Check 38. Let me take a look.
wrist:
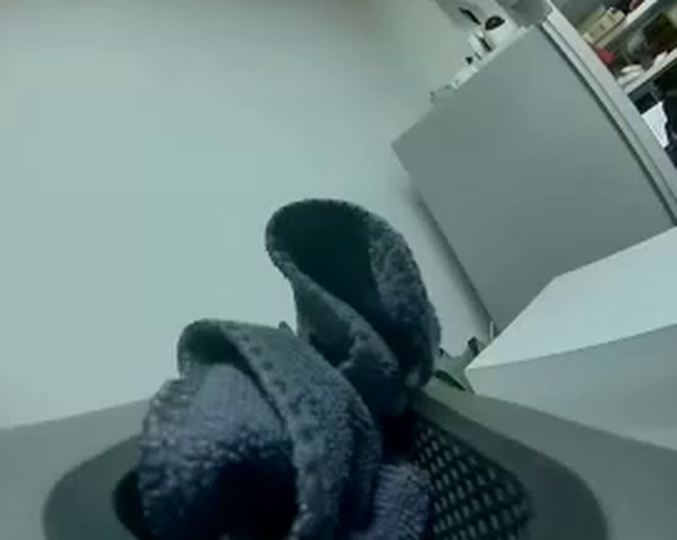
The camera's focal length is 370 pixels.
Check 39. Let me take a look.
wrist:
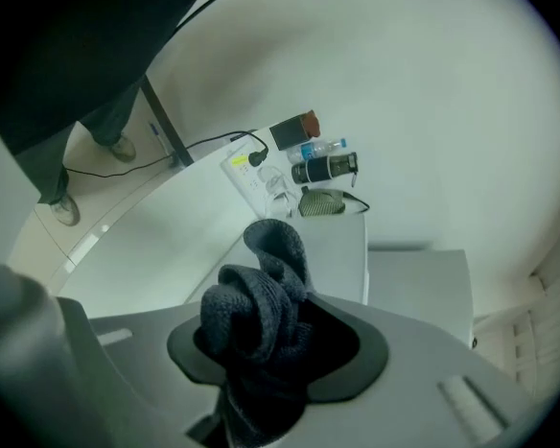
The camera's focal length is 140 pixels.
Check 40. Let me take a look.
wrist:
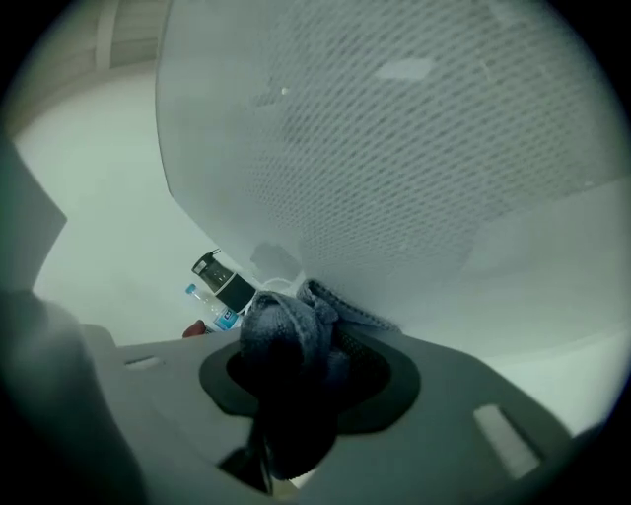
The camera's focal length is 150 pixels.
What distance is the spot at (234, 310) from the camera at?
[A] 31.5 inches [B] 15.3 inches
[B]
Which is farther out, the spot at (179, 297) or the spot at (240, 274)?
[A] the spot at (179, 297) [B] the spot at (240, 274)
[B]
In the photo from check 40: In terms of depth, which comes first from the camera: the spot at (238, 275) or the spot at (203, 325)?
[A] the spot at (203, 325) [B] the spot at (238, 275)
[A]
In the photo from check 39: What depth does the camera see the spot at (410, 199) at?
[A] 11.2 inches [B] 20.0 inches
[B]
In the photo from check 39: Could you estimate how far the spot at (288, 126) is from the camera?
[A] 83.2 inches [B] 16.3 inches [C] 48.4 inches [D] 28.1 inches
[B]
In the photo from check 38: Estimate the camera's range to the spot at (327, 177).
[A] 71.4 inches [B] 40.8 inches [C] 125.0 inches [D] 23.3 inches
[B]
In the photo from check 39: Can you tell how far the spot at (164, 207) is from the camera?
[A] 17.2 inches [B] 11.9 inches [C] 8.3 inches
[C]
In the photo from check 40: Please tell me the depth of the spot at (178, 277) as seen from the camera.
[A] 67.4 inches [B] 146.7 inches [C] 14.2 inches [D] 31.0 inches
[C]
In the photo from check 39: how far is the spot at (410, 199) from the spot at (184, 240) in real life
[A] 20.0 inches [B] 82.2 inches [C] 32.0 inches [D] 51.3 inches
[C]
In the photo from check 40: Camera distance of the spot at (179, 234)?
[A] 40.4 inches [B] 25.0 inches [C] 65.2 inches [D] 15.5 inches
[D]
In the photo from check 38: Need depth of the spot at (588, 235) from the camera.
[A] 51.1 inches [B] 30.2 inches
[B]
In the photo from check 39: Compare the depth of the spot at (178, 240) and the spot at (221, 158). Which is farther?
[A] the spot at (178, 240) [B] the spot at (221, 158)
[B]
